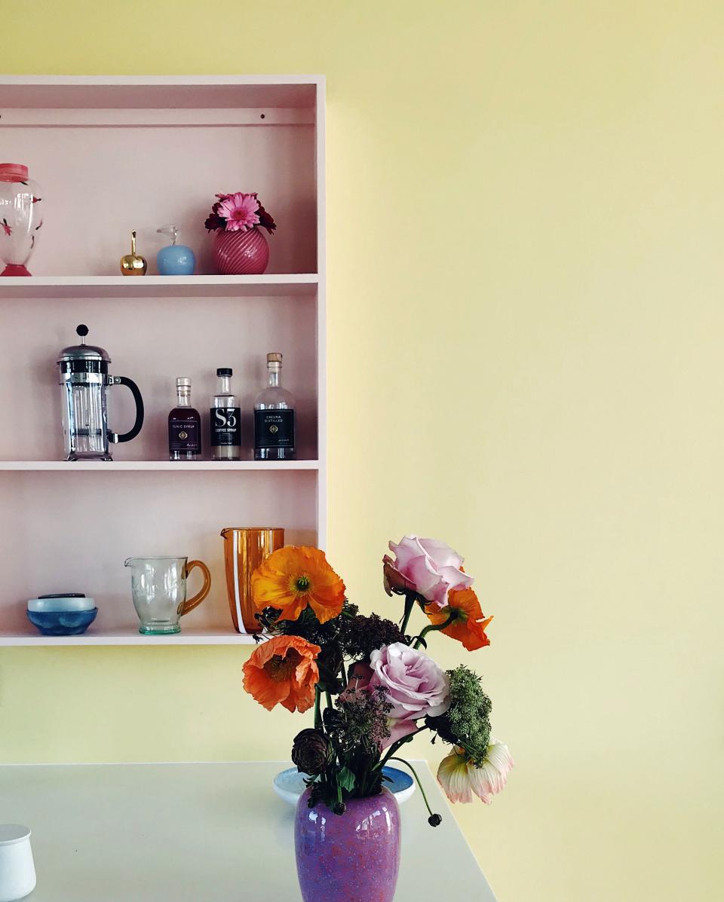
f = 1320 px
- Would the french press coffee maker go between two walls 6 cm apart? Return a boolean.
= False
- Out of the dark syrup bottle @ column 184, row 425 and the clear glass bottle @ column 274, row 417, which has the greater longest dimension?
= clear glass bottle
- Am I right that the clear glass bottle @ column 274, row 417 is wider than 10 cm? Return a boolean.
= False
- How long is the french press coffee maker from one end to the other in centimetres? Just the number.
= 25
